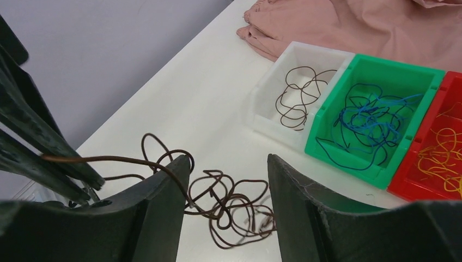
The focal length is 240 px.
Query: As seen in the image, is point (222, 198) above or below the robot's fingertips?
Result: below
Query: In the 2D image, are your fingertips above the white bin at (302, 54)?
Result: no
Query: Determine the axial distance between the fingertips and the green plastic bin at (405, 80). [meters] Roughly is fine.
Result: 0.21 m
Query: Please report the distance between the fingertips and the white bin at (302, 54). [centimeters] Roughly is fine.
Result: 37 cm
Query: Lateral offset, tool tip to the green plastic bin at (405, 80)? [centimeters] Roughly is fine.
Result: 27 cm right
